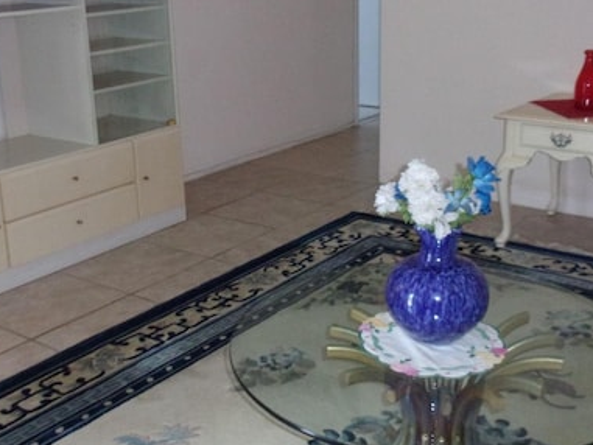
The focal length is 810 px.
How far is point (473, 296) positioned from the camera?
181 cm

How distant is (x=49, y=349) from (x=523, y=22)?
263 centimetres

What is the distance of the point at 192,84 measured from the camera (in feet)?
15.4

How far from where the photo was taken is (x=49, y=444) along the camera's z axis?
228 cm

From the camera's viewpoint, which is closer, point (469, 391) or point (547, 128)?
point (469, 391)

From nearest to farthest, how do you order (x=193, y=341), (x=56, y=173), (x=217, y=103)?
(x=193, y=341), (x=56, y=173), (x=217, y=103)

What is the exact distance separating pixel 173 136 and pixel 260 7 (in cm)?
157

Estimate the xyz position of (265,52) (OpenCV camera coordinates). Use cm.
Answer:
(-20, -111, 518)

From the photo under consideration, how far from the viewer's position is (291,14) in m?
5.32

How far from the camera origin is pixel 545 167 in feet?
13.2

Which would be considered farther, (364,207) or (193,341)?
(364,207)

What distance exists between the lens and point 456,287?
1796 mm

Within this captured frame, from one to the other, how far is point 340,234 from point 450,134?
36.2 inches

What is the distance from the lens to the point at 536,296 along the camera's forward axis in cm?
219

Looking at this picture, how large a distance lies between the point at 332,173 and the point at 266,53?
0.97 metres

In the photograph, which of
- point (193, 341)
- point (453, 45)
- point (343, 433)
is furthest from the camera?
point (453, 45)

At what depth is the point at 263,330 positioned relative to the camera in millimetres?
2056

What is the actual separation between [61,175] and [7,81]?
2.05ft

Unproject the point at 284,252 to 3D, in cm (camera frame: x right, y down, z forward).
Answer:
(-5, 13, 357)

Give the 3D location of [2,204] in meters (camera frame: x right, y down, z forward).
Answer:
(-1.16, -0.07, 3.17)

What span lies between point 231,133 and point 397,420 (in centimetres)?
355

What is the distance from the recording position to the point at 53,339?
113 inches
